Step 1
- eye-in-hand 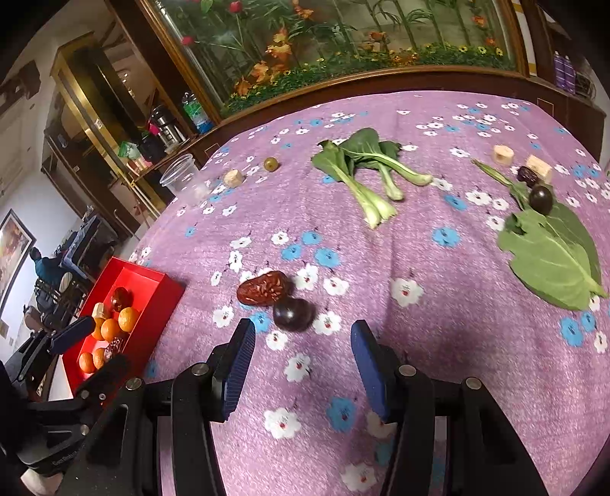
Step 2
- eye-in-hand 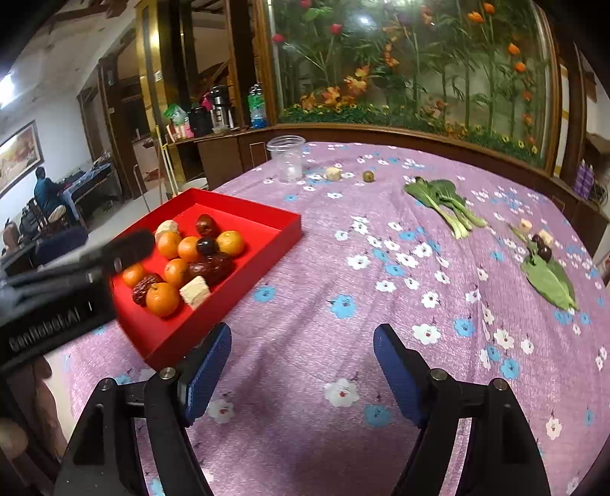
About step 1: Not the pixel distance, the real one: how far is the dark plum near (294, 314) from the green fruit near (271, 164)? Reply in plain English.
0.269 m or so.

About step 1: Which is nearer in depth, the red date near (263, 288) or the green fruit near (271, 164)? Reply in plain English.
The red date is in front.

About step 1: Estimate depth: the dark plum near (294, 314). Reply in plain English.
I'd estimate 0.156 m.

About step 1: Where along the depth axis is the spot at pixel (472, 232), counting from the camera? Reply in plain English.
I'd estimate 0.153 m.

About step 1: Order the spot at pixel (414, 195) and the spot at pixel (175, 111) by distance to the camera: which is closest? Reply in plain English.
The spot at pixel (414, 195), by the look of it.

